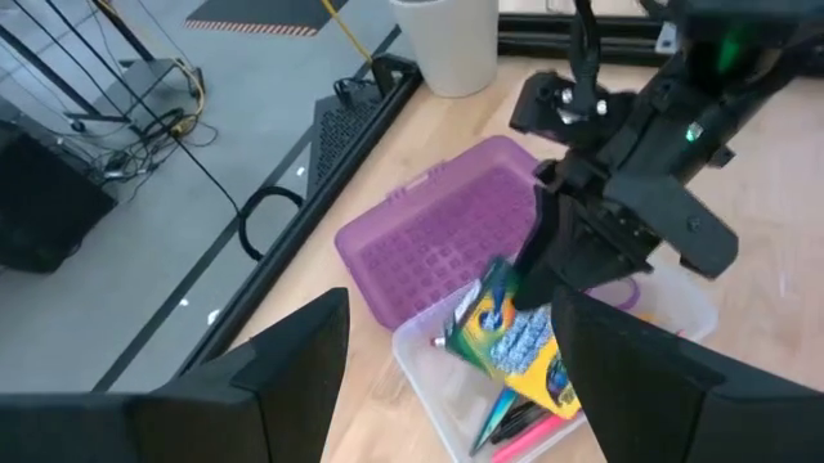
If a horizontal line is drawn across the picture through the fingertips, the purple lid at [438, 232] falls above it.
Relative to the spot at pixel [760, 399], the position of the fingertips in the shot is higher.
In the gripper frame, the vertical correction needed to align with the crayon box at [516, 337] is 96 mm down.
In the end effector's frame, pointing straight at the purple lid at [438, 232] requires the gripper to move down.
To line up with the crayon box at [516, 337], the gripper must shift right.
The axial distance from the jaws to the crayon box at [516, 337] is 131 mm.
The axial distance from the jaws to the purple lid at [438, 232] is 295 mm.
